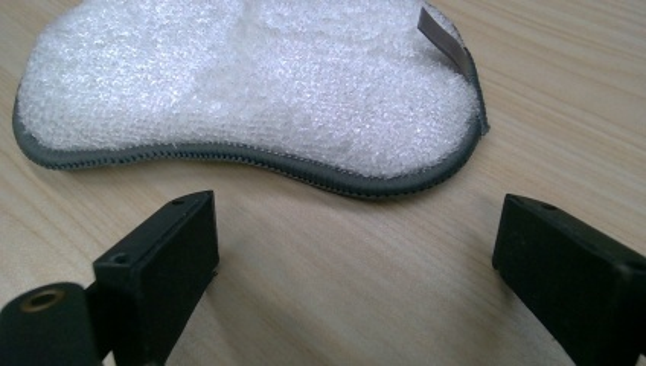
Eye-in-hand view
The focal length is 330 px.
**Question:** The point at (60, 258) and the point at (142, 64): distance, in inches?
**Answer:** 2.8

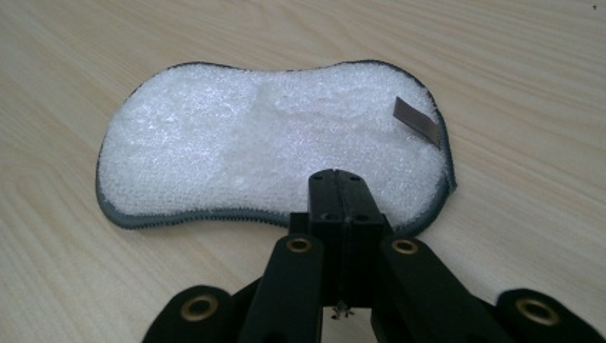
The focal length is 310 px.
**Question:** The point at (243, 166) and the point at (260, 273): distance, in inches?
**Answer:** 1.9

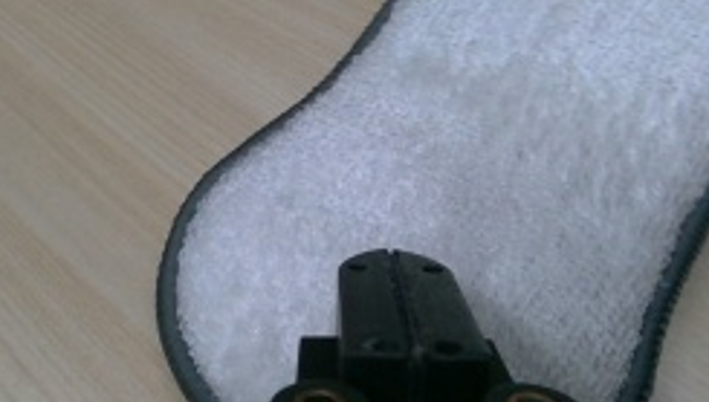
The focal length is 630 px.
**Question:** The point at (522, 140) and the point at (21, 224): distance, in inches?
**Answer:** 4.8

